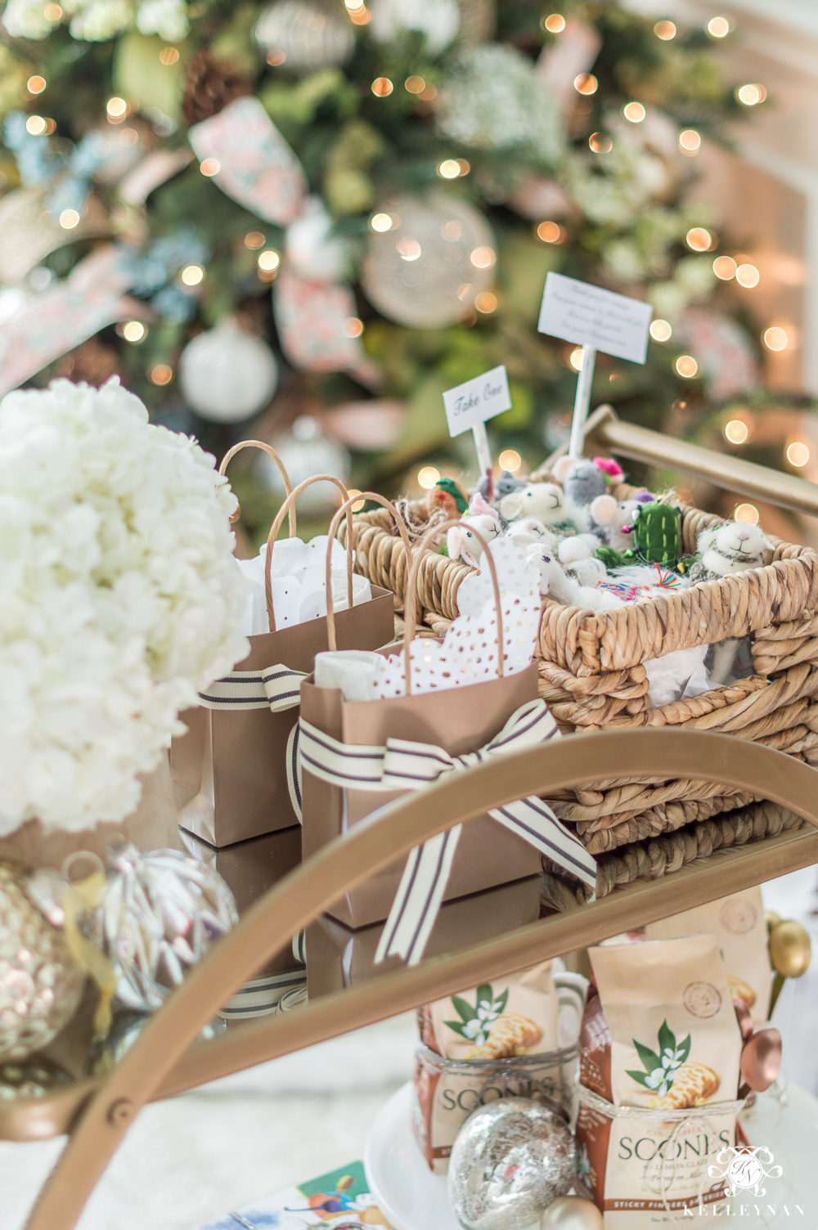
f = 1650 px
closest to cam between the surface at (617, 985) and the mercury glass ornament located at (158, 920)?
That's the mercury glass ornament located at (158, 920).
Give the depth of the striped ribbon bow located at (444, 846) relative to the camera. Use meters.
It's roughly 0.865 meters from the lens.
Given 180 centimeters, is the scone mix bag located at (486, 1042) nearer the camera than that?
yes
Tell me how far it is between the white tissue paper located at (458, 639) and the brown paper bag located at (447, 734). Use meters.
About 0.053 meters.
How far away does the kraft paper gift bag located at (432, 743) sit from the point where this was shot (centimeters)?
87.8 centimeters from the camera.
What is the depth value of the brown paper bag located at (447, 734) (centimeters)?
That's 88.2 centimeters.
